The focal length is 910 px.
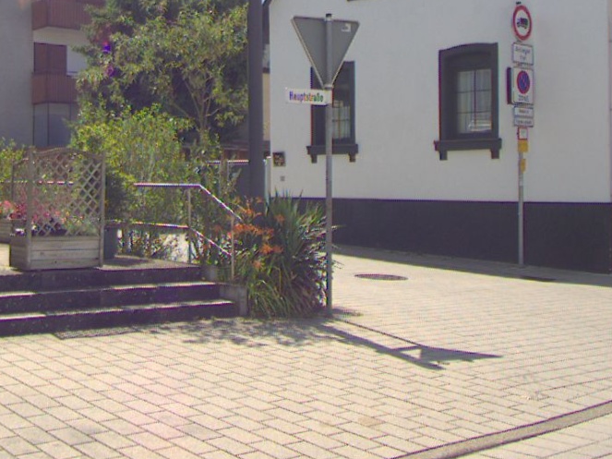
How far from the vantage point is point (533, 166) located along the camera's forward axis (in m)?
16.4

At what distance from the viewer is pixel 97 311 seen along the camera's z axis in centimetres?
860

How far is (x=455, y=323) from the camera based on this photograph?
965 centimetres

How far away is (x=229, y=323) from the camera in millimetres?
8910

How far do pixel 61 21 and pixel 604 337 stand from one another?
2826 cm

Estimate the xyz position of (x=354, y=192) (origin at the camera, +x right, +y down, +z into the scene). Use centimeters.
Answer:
(90, -74, 1905)

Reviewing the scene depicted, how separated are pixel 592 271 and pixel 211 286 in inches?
289

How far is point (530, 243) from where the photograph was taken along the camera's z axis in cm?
1652

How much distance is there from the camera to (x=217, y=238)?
10.6 meters

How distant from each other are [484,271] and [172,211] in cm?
499

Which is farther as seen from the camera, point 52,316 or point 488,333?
point 488,333

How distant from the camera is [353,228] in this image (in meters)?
19.2

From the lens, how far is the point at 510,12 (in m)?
16.0

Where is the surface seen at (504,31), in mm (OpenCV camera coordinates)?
(3371, -3333, 16626)

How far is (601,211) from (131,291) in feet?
30.0

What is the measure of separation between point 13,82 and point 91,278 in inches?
1042

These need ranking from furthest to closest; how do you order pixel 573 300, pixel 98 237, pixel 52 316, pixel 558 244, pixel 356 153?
pixel 356 153 → pixel 558 244 → pixel 573 300 → pixel 98 237 → pixel 52 316

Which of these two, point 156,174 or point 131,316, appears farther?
point 156,174

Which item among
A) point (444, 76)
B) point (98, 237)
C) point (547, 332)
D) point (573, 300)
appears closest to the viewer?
point (547, 332)

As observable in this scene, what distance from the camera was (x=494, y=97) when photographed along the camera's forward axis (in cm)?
1682

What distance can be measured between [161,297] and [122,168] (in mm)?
3388

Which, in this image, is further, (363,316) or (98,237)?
(98,237)

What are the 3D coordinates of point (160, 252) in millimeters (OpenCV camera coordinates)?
(-1808, 281, 11130)
